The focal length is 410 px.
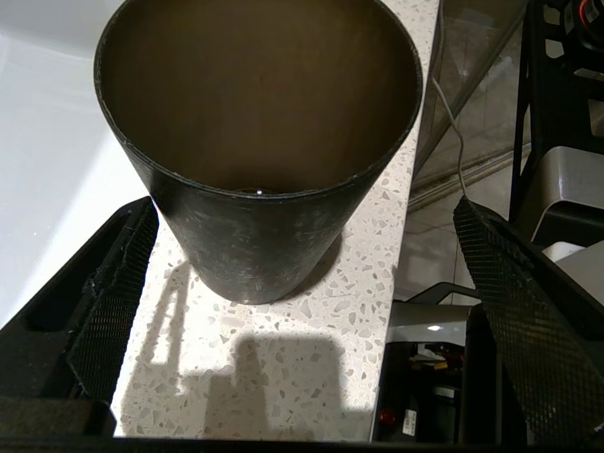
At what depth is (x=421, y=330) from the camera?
0.822 m

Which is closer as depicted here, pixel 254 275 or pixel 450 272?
pixel 254 275

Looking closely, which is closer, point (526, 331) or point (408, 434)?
point (526, 331)

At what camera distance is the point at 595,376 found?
0.072 metres

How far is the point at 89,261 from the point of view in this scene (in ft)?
0.301

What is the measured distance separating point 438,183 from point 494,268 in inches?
45.25

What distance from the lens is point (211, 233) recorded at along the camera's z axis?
0.345 feet

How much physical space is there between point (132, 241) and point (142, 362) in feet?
0.300

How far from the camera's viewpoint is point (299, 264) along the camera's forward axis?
0.134 m

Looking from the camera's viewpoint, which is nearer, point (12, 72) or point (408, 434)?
point (12, 72)

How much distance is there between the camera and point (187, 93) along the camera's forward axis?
12.8 centimetres

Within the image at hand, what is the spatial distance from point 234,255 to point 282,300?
7.7 cm

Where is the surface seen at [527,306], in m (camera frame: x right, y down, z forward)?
(0.049, 0.017, 0.092)

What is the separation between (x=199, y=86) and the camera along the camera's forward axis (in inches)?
5.11

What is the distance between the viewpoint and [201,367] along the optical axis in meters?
0.172

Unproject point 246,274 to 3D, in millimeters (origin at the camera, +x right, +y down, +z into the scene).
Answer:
(-18, 16, 134)

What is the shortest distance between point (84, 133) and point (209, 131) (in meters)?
0.290

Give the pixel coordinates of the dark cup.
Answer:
[255,156]
